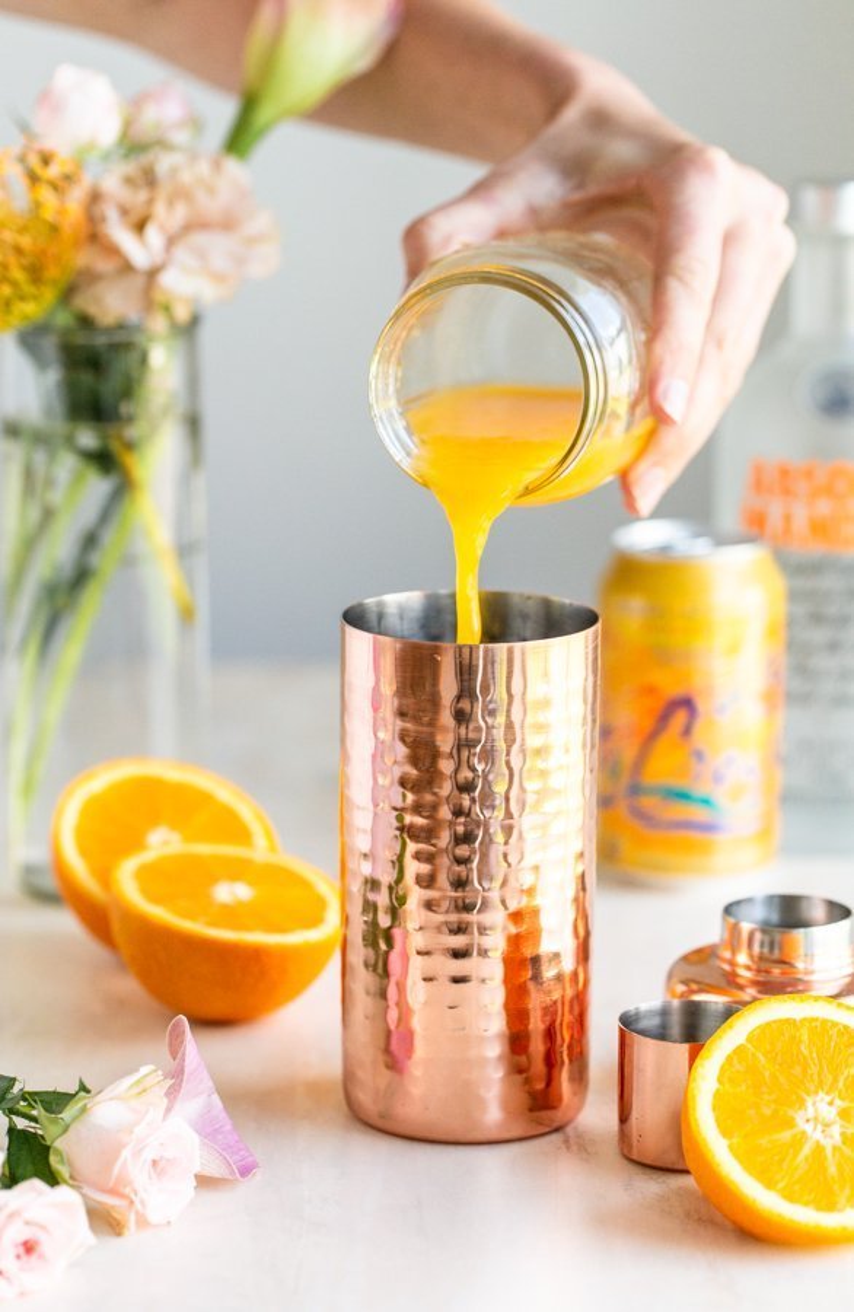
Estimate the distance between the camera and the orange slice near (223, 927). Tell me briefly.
963 mm, roughly.
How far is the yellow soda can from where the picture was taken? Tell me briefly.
Maybe 1096 mm.
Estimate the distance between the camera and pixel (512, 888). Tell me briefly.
The camera is 882 mm from pixel (512, 888).
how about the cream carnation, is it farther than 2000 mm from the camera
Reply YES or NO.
NO.
